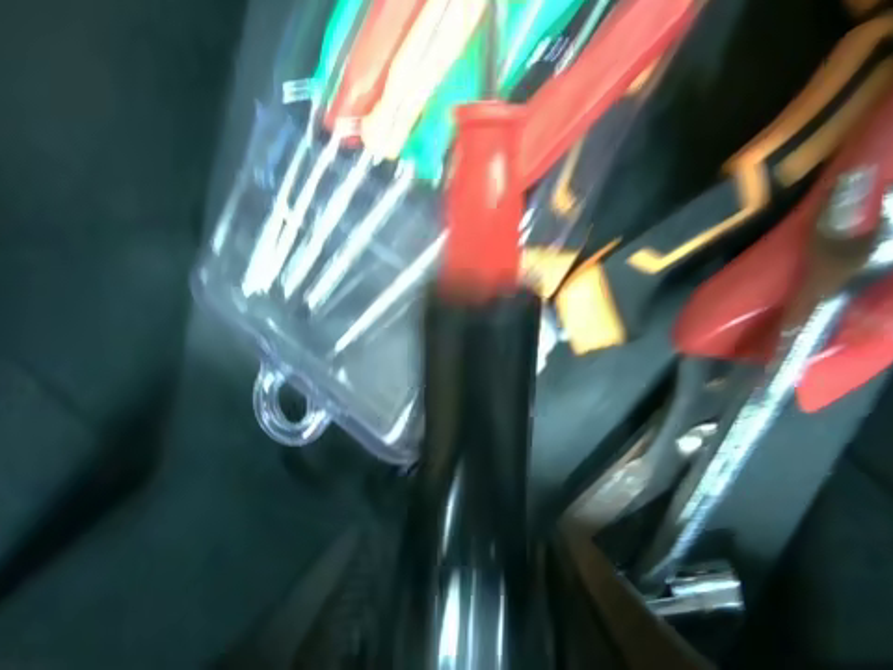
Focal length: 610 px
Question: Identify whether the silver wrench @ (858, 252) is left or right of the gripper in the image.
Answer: right

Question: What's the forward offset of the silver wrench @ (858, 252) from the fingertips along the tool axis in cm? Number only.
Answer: 2.3

